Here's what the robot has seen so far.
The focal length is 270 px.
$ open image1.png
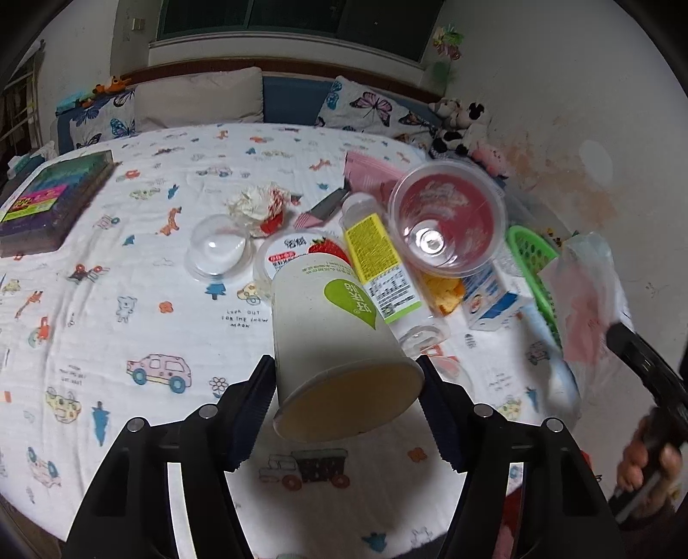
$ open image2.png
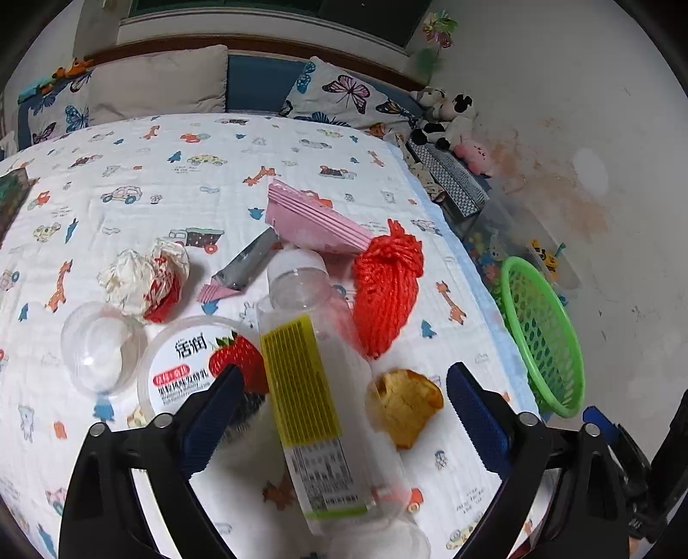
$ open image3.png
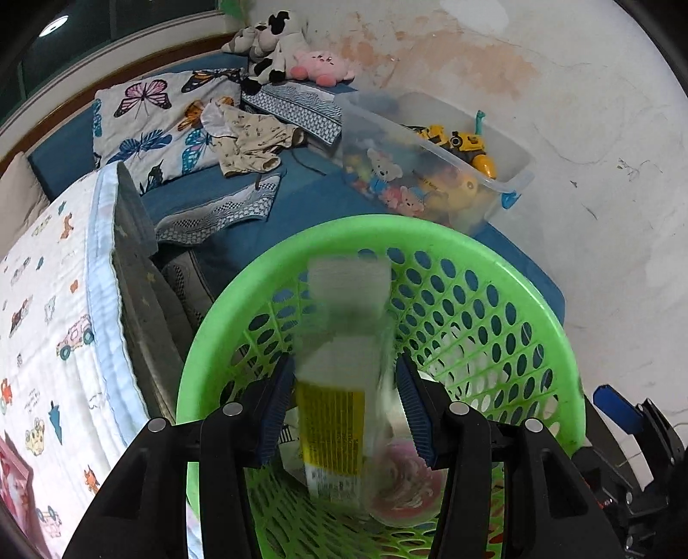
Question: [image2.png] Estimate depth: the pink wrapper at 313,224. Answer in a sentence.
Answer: The pink wrapper at 313,224 has a depth from the camera of 133 mm.

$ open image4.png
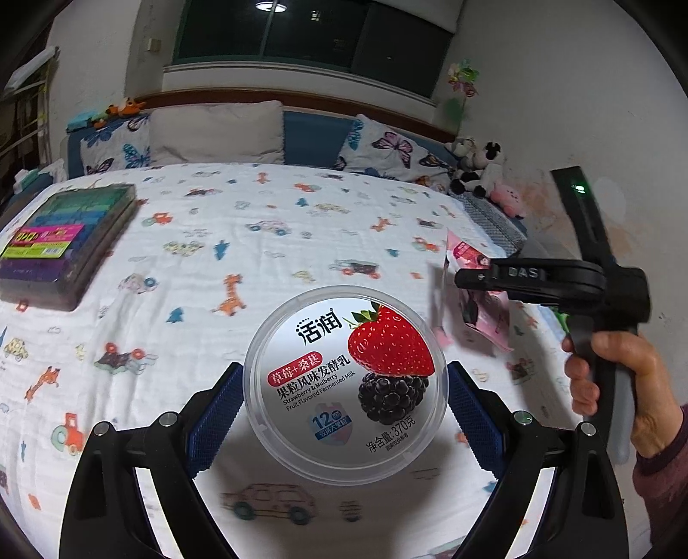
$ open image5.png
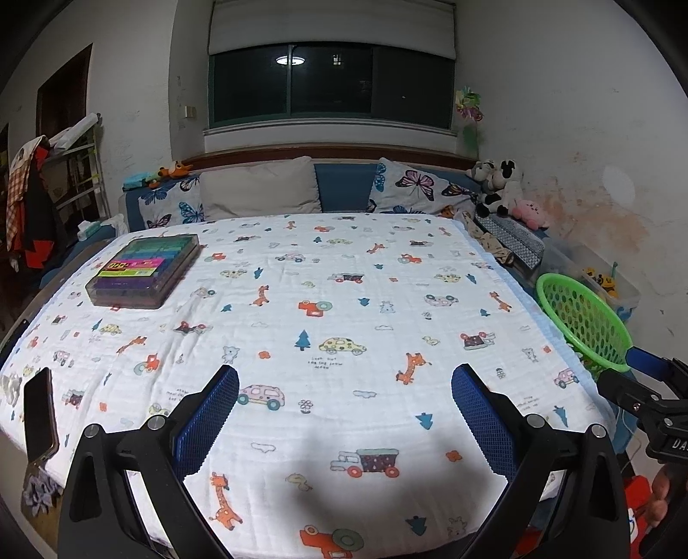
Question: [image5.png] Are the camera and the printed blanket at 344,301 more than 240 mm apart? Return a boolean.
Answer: true

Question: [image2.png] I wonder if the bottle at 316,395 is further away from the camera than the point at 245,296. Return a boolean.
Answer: false

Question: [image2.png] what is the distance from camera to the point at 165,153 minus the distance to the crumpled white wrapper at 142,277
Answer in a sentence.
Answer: The point at 165,153 is more remote from the camera than the crumpled white wrapper at 142,277 by 132 mm.

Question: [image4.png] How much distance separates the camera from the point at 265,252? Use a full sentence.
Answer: The distance between the camera and the point at 265,252 comes out to 273 mm.

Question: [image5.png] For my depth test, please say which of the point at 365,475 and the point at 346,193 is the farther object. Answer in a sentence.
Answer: Ranking the point at 365,475 and the point at 346,193 by depth, the farther comes out as the point at 346,193.

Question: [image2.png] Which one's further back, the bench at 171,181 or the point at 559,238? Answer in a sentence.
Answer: For the bench at 171,181 versus the point at 559,238, the deeper object is the point at 559,238.

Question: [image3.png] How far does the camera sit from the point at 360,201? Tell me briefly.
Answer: The depth at the point at 360,201 is 650 mm.

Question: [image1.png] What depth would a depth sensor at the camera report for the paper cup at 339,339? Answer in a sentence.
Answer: The distance from the camera to the paper cup at 339,339 is 89 mm.

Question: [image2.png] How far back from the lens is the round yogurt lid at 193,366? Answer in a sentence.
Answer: The round yogurt lid at 193,366 has a depth from the camera of 129 mm.

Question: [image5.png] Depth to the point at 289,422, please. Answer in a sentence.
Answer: Seen from the camera, the point at 289,422 lies at a depth of 218 mm.

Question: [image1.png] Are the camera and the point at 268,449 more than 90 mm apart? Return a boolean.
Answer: true

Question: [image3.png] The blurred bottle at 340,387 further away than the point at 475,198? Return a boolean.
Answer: false

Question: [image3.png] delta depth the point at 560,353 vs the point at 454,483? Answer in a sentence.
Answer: Relative to the camera, the point at 560,353 is deeper than the point at 454,483 by 107 mm.

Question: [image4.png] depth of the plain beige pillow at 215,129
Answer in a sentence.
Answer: From the lens, the plain beige pillow at 215,129 is about 809 mm away.

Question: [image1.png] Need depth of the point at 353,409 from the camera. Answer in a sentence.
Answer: The z-distance from the camera to the point at 353,409 is 92 mm.

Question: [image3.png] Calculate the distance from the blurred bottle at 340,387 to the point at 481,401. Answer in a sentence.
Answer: A string stretched from the blurred bottle at 340,387 to the point at 481,401 would measure 208 mm.

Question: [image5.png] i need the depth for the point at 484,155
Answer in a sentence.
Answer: As far as I can tell, the point at 484,155 is 1489 mm from the camera.

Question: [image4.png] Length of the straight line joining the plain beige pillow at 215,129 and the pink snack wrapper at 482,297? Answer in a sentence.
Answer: The estimated distance from the pink snack wrapper at 482,297 to the plain beige pillow at 215,129 is 1078 mm.

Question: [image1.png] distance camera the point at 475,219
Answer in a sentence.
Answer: The camera is separated from the point at 475,219 by 201 mm.

